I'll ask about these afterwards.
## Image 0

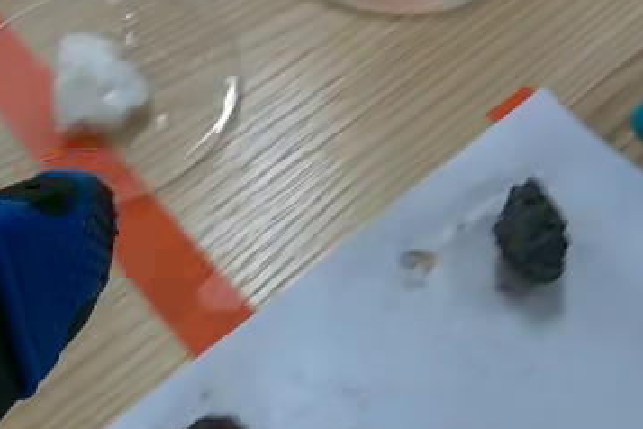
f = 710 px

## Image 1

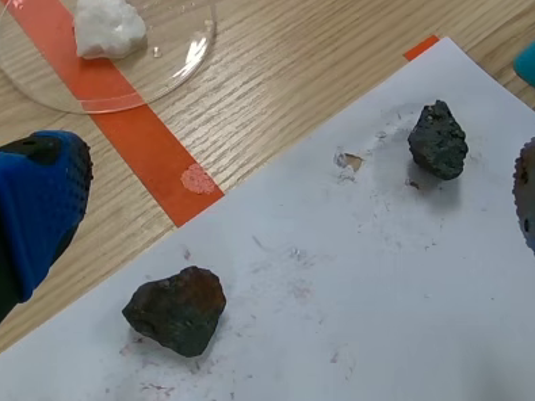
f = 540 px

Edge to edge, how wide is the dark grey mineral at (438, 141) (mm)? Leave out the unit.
18
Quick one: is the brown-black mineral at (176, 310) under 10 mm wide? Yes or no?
no
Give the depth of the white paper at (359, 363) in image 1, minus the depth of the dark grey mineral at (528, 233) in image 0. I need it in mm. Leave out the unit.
-24
